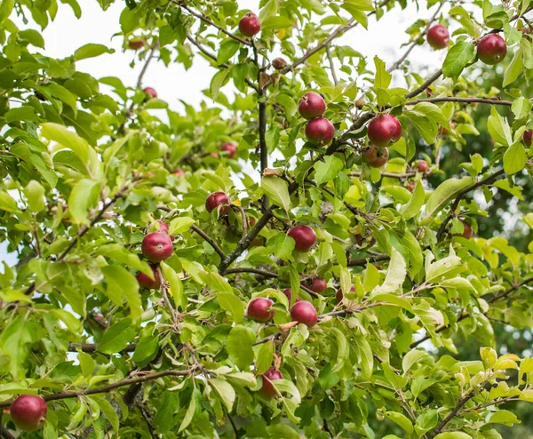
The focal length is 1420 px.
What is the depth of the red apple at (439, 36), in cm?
324.7
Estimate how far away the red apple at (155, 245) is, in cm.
234.7
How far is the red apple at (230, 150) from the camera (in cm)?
382.7
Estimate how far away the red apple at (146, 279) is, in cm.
241.3
